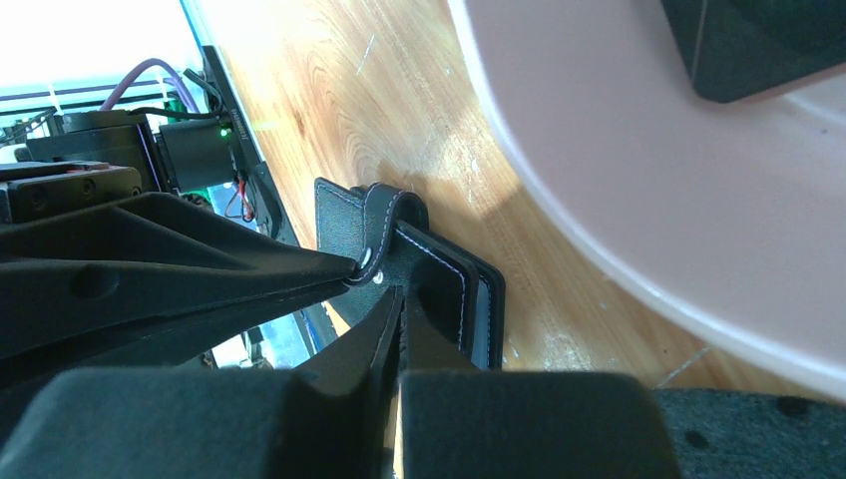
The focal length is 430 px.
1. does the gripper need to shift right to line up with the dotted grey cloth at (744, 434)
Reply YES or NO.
YES
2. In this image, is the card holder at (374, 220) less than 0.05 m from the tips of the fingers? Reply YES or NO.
YES
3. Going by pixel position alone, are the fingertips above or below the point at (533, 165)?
below
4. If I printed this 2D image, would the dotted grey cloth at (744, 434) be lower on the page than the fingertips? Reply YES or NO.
YES
